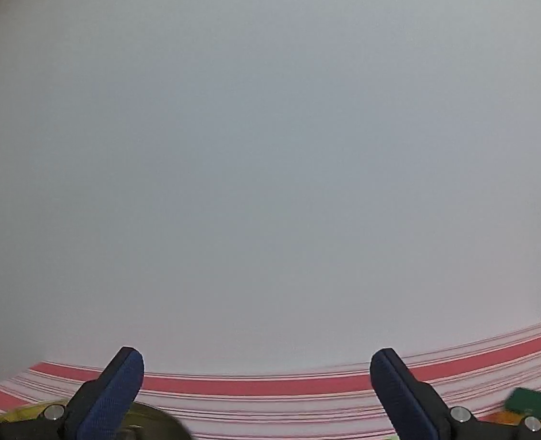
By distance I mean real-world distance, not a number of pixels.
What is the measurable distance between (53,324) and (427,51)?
2.973 feet

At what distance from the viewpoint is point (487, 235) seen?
45.3cm

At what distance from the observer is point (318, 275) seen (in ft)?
1.493

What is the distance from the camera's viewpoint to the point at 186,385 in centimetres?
39.4

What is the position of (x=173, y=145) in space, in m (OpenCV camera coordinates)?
(-0.157, -0.127, 0.464)

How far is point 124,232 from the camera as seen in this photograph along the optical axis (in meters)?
0.459

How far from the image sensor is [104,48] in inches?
18.46

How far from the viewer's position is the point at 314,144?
1.505 feet

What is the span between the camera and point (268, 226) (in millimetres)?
459

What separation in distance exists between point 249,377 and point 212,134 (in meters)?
0.394

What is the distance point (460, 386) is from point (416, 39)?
585mm

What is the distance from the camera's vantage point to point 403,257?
0.456 m

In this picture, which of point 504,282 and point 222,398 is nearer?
point 222,398

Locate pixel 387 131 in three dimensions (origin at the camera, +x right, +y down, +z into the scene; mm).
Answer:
(191, -151, 451)

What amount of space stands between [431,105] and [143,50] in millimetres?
531

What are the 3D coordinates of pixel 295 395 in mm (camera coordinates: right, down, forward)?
(37, 234, 351)

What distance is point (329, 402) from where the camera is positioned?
32.1cm

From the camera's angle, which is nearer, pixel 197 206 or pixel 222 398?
pixel 222 398

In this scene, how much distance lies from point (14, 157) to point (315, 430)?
0.757m

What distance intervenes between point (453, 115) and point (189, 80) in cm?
46.8
